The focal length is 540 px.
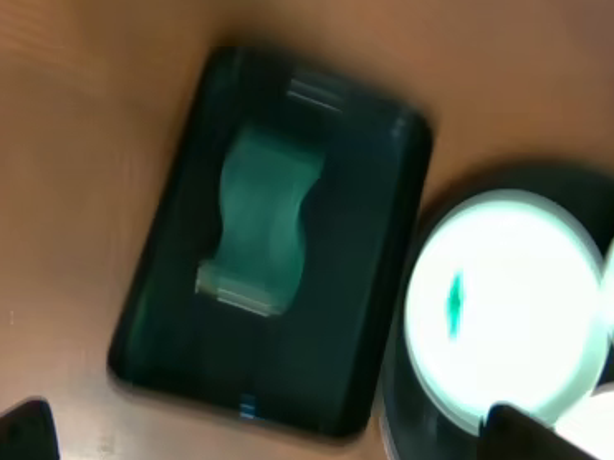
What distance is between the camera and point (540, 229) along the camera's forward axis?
0.477 metres

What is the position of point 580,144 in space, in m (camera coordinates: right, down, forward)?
(0.254, -0.080, 0.522)

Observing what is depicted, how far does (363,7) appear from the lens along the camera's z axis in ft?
1.589

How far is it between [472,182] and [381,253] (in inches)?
4.39

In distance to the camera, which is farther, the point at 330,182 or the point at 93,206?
the point at 330,182

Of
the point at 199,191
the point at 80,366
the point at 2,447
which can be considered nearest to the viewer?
the point at 2,447

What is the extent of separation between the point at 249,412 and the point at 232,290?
0.304 feet

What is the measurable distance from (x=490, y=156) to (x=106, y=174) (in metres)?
0.330

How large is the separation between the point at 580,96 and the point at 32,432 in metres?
0.565

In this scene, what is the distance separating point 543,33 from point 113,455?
1.736 ft

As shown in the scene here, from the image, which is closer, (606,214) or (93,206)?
(93,206)

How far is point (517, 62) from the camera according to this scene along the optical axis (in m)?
0.519

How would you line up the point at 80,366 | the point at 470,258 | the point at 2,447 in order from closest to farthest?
the point at 2,447
the point at 80,366
the point at 470,258

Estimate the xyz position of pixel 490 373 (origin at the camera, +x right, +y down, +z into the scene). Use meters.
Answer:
(0.150, 0.118, 0.452)

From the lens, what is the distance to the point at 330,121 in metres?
0.451

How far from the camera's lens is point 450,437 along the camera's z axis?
435 mm

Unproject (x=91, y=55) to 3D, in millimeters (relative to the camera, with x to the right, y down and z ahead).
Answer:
(-169, -137, 411)

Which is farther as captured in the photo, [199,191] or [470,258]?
[470,258]

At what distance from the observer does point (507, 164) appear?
1.627ft

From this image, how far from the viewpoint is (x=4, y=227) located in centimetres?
37.1

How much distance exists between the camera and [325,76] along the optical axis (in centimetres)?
45.8

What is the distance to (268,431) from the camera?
1.307ft

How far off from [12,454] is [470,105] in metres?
0.485
